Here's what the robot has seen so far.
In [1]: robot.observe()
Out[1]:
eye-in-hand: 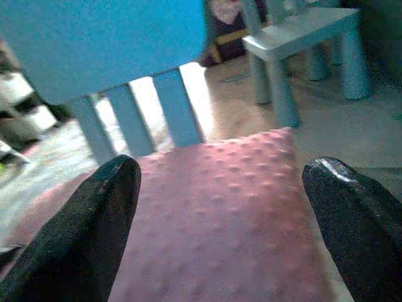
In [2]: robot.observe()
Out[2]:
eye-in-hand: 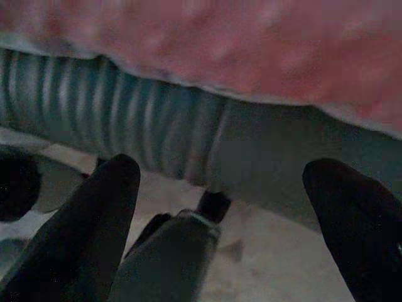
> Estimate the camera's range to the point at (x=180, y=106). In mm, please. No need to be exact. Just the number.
167
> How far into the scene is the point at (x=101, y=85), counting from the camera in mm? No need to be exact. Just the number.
172
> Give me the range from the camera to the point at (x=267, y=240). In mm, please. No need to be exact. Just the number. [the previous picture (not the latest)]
204
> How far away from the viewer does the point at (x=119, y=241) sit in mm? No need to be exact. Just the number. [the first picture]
79
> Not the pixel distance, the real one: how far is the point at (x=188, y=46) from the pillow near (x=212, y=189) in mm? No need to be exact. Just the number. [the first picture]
184
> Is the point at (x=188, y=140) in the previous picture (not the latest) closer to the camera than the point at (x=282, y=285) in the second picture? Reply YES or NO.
YES.
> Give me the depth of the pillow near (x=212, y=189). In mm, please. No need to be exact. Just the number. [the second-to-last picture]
275
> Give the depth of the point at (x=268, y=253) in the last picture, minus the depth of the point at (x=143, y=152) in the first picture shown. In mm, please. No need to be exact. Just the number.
146
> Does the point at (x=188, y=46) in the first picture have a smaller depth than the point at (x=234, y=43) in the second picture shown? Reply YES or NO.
NO.
